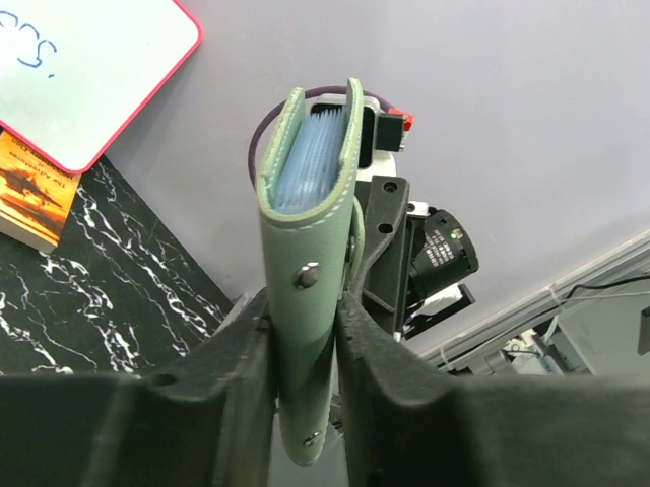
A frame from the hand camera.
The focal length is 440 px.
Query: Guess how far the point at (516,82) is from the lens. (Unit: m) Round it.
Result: 0.64 metres
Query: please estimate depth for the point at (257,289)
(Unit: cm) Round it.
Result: 81 centimetres
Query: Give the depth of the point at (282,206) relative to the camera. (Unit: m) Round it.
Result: 0.09 metres
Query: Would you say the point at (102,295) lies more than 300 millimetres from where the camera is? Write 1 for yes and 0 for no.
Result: 1
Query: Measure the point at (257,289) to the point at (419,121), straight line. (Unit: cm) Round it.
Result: 41 centimetres
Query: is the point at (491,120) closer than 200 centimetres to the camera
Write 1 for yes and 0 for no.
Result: 1
